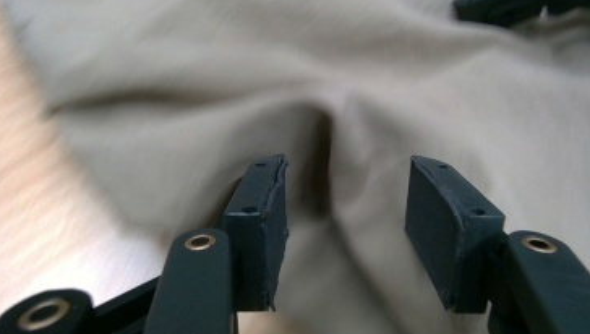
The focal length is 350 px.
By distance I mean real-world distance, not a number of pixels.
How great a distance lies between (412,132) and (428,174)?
7.1cm

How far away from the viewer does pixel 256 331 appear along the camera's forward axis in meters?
0.112

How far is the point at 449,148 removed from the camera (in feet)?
0.497

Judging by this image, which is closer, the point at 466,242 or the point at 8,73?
the point at 466,242

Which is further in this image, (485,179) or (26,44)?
(26,44)

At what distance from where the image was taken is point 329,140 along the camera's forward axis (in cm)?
15.2

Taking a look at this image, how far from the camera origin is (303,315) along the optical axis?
104 mm

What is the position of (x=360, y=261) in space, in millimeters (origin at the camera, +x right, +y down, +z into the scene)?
(21, 31, 113)

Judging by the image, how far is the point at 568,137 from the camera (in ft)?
0.540

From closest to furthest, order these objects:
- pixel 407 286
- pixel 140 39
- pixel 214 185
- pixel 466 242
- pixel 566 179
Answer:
pixel 466 242 < pixel 407 286 < pixel 214 185 < pixel 566 179 < pixel 140 39

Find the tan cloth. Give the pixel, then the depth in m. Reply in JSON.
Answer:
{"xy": [213, 67], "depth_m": 0.172}

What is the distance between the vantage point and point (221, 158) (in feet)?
0.450

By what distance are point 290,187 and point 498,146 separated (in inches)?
3.97

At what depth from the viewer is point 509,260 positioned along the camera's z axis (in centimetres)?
6.5

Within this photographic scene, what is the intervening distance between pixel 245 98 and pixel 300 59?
3.8cm

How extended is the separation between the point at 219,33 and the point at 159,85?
0.140 feet

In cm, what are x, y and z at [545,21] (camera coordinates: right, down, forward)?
(14.8, -8.6, 19.8)

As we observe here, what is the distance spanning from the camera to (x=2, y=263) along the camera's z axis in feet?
0.431
